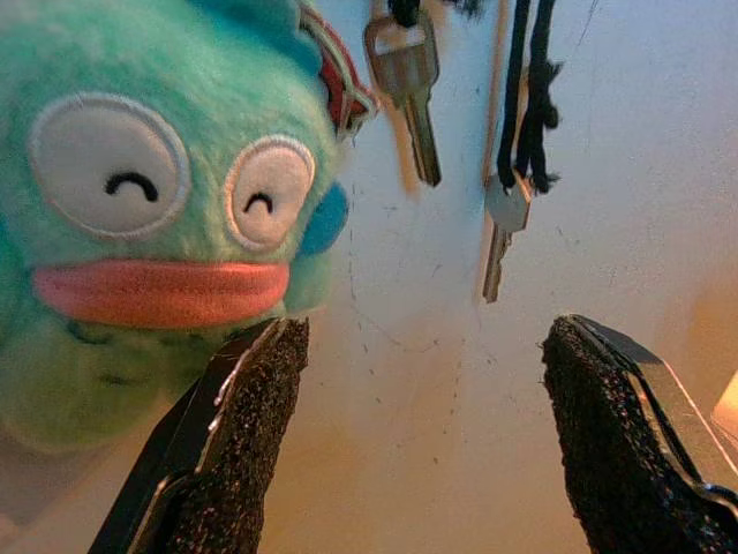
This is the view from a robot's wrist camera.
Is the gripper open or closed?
Open
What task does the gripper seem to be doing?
Reaching toward hanging keys
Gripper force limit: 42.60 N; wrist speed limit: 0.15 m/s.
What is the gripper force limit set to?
The gripper force limit is set to 42.60 N.
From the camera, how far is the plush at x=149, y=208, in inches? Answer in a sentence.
The picture puts the plush at x=149, y=208 at a depth of 3.2 inches.
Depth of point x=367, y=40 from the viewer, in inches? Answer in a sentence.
From the lens, point x=367, y=40 is about 4.7 inches away.
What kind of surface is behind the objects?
It is a smooth, pale surface with small dark scuffs and marks.
